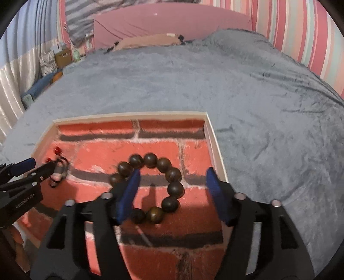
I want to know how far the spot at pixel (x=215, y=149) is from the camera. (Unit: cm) 16.7 cm
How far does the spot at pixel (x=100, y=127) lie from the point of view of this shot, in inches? 9.0 in
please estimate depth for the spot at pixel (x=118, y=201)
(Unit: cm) 6.9 cm
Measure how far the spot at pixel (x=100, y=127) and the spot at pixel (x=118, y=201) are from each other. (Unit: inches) 7.8 in
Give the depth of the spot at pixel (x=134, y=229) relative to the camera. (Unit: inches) 4.7 in
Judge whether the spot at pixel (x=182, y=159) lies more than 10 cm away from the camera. yes
